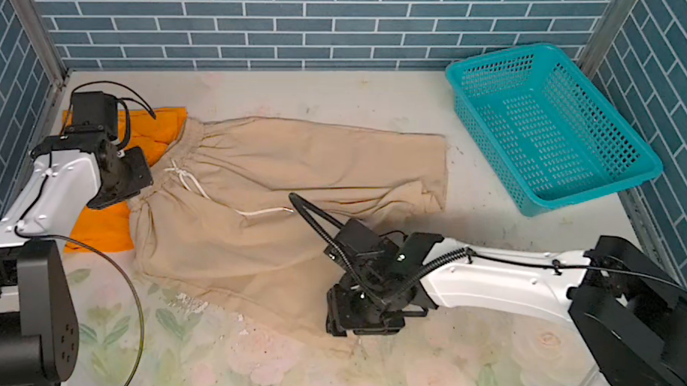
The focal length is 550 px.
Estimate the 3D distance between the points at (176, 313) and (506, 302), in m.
0.546
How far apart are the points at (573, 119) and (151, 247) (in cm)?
85.0
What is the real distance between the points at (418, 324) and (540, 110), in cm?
56.2
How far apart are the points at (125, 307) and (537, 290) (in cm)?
65.6
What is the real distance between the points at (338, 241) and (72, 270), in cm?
50.5
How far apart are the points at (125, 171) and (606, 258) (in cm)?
61.5
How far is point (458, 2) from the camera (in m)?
1.149
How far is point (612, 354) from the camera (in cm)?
46.3
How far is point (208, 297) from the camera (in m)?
0.905
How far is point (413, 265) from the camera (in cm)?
63.5
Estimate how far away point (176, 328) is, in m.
0.881
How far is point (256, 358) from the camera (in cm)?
85.5
